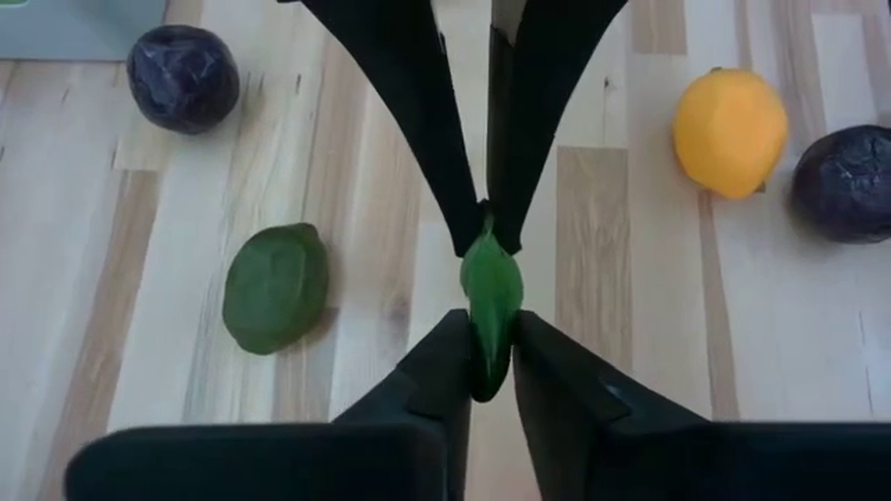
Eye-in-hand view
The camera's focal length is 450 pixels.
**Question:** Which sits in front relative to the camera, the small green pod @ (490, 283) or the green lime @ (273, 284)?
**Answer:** the small green pod

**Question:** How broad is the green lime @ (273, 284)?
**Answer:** about 2.1 in

